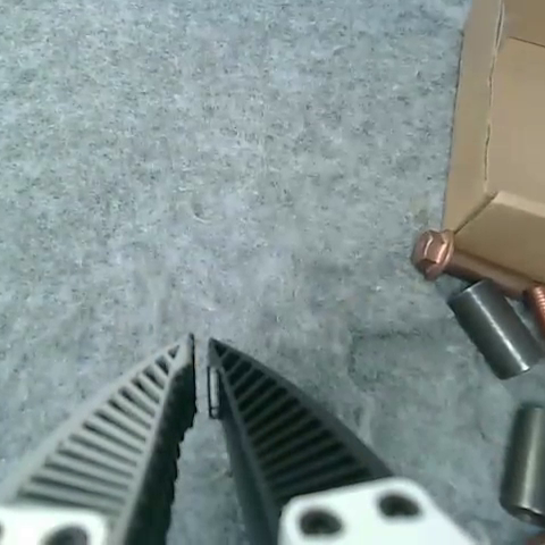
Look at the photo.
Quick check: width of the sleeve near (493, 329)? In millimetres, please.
19 millimeters.
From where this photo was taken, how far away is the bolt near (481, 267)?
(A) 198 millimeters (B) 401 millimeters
A
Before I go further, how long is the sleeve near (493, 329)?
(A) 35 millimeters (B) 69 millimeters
A
